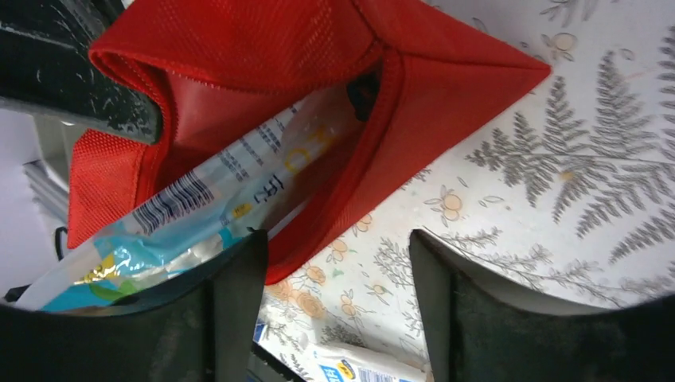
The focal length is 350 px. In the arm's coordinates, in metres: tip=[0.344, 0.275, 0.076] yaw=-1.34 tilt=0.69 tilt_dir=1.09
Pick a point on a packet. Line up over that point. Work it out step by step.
Packet: pixel (221, 202)
Going straight down, the gripper lands at: (404, 180)
Error right in the image ≈ -0.021 m
Error up in the image ≈ 0.029 m, after correcting for the viewing angle (in raw pixels, the point is below the landing spot)
Image right, in the arm's axes = (cos(yaw), sin(yaw)) = (cos(-1.34), sin(-1.34)) = (0.229, -0.973)
Image up, in the arm's axes = (-sin(yaw), cos(yaw)) = (0.973, 0.229)
Move = error right × image right + error up × image up = -0.021 × (0.229, -0.973) + 0.029 × (0.973, 0.229) = (0.023, 0.027) m
Target = tip + move = (0.344, 0.275) + (0.023, 0.027) = (0.367, 0.302) m
Distance to move = √(0.023² + 0.027²) = 0.035 m
Lined up before moving (within 0.02 m)? 0.035 ≥ 0.02, so no
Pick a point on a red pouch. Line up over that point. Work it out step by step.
Red pouch: pixel (226, 59)
Going straight down, the gripper lands at: (404, 180)
Error right in the image ≈ 0.007 m, after correcting for the viewing angle (in raw pixels, the point is left of the landing spot)
Error up in the image ≈ 0.075 m
Image right, in the arm's axes = (cos(yaw), sin(yaw)) = (cos(-1.34), sin(-1.34)) = (0.229, -0.973)
Image up, in the arm's axes = (-sin(yaw), cos(yaw)) = (0.973, 0.229)
Move = error right × image right + error up × image up = 0.007 × (0.229, -0.973) + 0.075 × (0.973, 0.229) = (0.075, 0.010) m
Target = tip + move = (0.344, 0.275) + (0.075, 0.010) = (0.419, 0.285) m
Distance to move = √(0.075² + 0.010²) = 0.076 m
Lined up before moving (within 0.02 m)? 0.076 ≥ 0.02, so no
